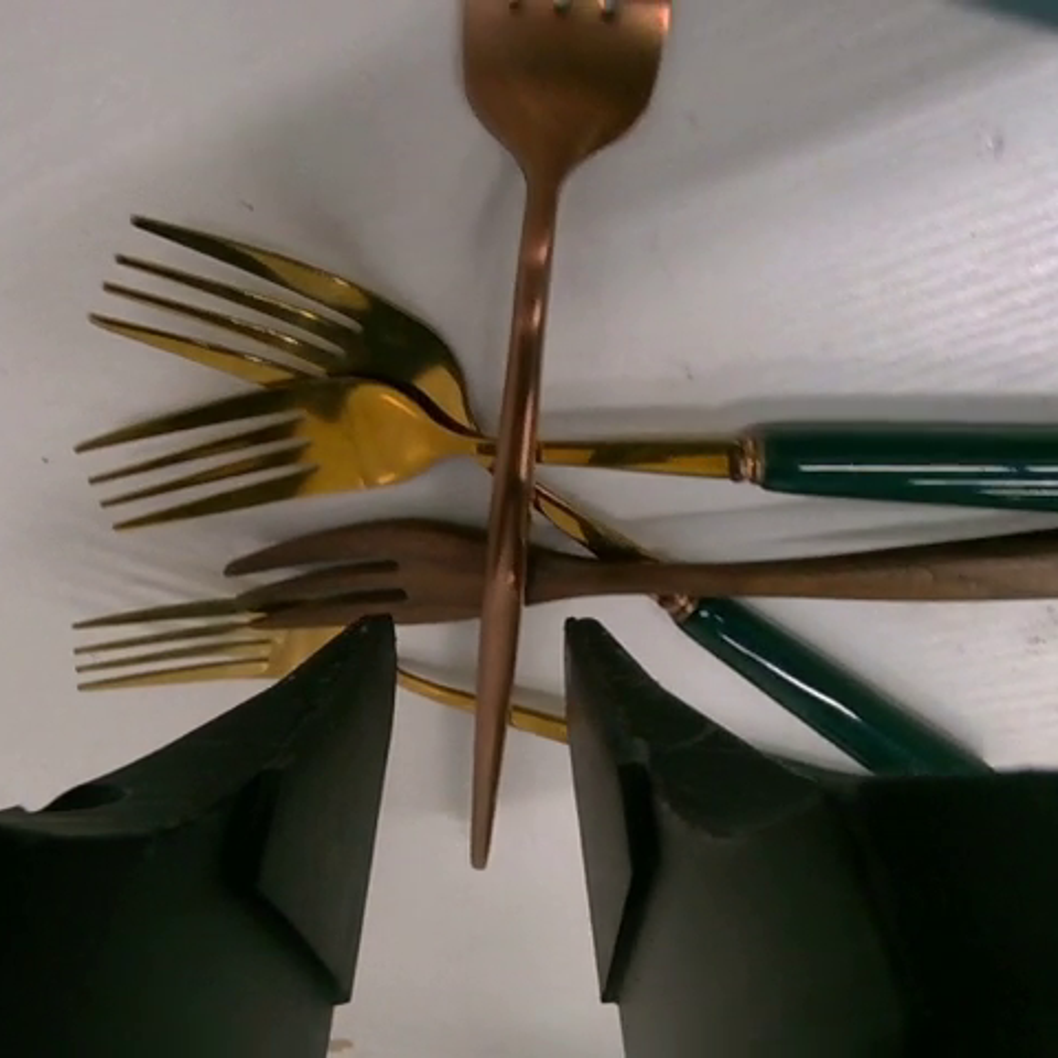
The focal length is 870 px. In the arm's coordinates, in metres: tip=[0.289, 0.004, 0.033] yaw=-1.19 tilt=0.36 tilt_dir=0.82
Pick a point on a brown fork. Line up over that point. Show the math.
Brown fork: at (560, 71)
Where the gripper would land: (484, 598)
Offset right in the image ≈ 0.012 m
Offset up in the image ≈ 0.086 m
Image right, in the arm's axes = (cos(yaw), sin(yaw)) = (cos(-1.19), sin(-1.19)) = (0.372, -0.928)
Image up, in the arm's axes = (-sin(yaw), cos(yaw)) = (0.928, 0.372)
Move = offset right · image right + offset up · image up = 0.012 · (0.372, -0.928) + 0.086 · (0.928, 0.372) = (0.084, 0.021) m
Target = tip + move = (0.289, 0.004) + (0.084, 0.021) = (0.373, 0.025) m
Length of the move = √(0.084² + 0.021²) = 0.087 m
Lined up before the move (within 0.02 m)? 0.087 ≥ 0.02, so no
